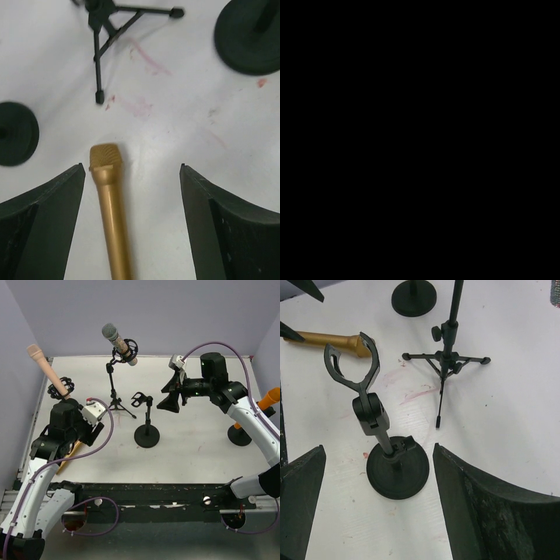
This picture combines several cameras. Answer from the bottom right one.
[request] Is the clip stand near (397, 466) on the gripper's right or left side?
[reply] Confirmed: right.
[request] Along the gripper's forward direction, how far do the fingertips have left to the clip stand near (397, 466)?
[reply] Close to 119 millimetres.
